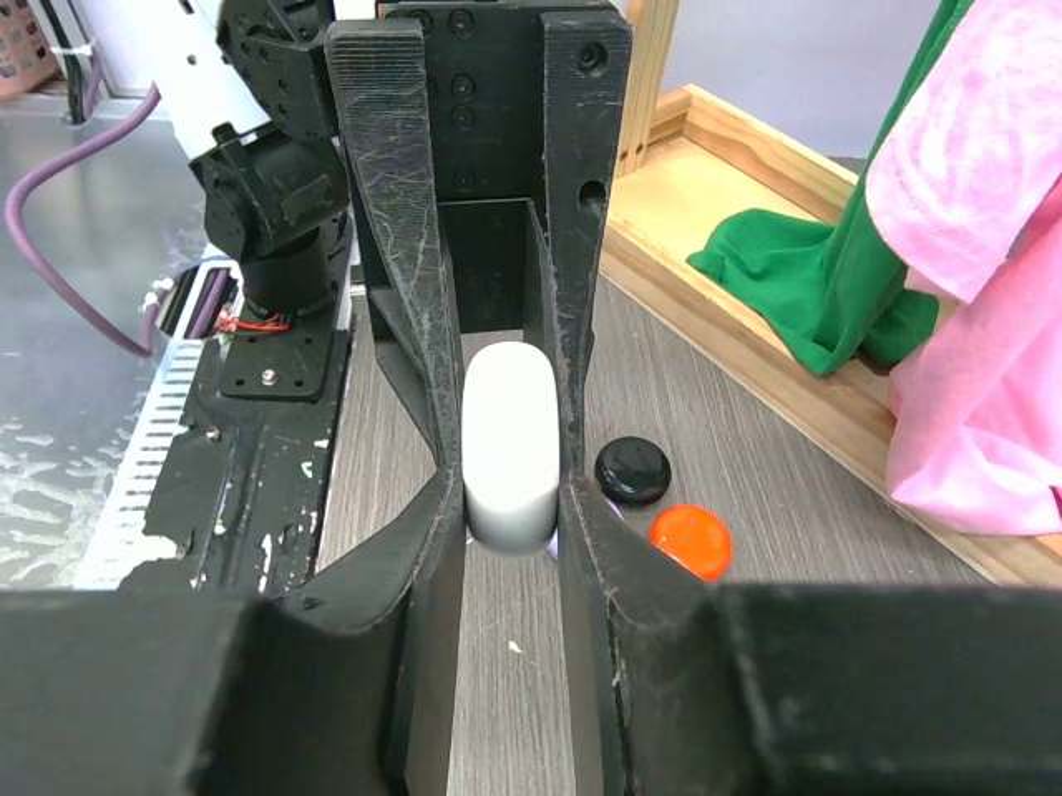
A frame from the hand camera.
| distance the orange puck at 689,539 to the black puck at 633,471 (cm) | 5.4 |
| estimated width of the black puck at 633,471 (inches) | 1.9 |
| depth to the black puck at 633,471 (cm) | 40.9 |
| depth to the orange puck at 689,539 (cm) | 38.3 |
